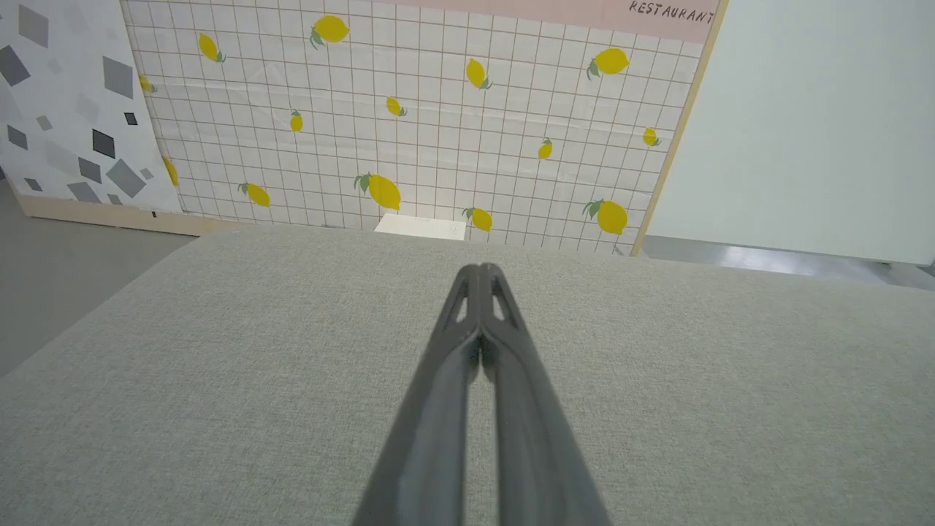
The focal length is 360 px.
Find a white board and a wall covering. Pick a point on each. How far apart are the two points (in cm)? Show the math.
White board: at (803, 170), depth: about 100.6 cm
Wall covering: at (348, 112), depth: about 82.9 cm
Difference in the image plane: about 126.8 cm
Depth difference = 100.6 - 82.9 = 17.7 cm
Total distance = sqrt(difference in the image plane^2 + depth difference^2) = sqrt(126.8^2 + 17.7^2) = 128.0 cm
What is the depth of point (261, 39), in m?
0.756
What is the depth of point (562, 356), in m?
0.269
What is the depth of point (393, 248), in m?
0.401
